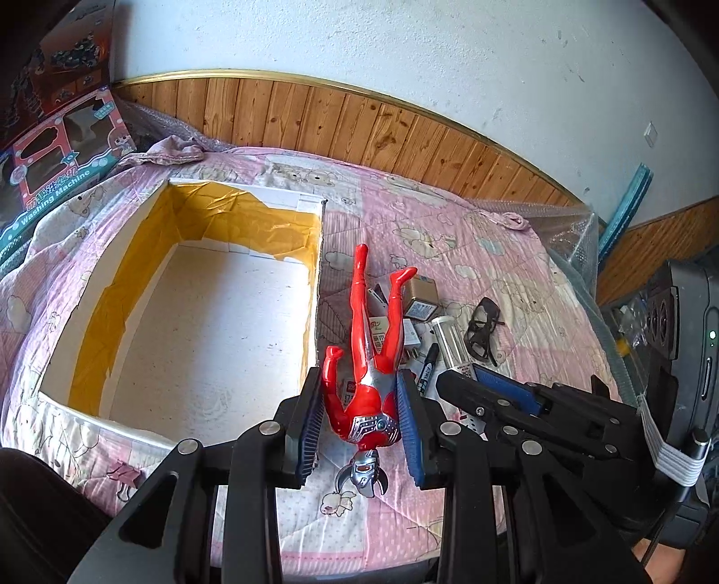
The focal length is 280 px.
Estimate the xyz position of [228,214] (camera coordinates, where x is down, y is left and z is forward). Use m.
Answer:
(-0.125, 0.181, 0.336)

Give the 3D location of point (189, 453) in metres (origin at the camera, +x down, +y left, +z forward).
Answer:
(0.044, 0.051, 0.062)

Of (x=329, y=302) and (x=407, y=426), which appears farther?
(x=329, y=302)

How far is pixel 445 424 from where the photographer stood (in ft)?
0.265

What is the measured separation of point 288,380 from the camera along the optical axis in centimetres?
29.8

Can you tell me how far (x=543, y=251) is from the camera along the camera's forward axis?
2.432ft

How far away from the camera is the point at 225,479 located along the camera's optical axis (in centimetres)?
6.4

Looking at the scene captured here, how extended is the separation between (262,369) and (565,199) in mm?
1080

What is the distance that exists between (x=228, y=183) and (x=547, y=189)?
95.4 centimetres

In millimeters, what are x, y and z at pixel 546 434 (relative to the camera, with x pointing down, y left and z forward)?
(54, -78, 86)

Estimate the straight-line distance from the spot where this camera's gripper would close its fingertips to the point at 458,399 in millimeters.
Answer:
64

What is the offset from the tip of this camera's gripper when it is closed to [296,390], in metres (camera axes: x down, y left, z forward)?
(0.061, 0.070, 0.161)

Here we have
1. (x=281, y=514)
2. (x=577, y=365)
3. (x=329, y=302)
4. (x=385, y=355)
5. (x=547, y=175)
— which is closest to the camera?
(x=385, y=355)

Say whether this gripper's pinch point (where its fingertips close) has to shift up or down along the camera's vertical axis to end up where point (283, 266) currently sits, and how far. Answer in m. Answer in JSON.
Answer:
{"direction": "up", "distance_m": 0.093}

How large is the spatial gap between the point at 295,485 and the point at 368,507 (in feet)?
0.734

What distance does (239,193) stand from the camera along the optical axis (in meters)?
0.315

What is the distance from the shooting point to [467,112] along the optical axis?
56.8cm

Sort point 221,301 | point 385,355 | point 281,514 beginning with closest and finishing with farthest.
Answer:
point 385,355, point 281,514, point 221,301

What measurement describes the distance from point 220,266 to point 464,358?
392 mm

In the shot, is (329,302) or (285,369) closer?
(285,369)

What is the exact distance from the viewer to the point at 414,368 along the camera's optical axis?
1.173ft

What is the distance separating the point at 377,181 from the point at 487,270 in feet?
1.219

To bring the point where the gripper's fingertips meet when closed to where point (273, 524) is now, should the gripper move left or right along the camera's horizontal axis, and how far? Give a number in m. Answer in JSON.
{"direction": "left", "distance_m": 0.020}

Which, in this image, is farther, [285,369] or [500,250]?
[500,250]

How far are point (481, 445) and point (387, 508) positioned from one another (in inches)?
9.32

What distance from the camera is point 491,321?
0.433m

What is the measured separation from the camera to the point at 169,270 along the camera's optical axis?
1.085 feet
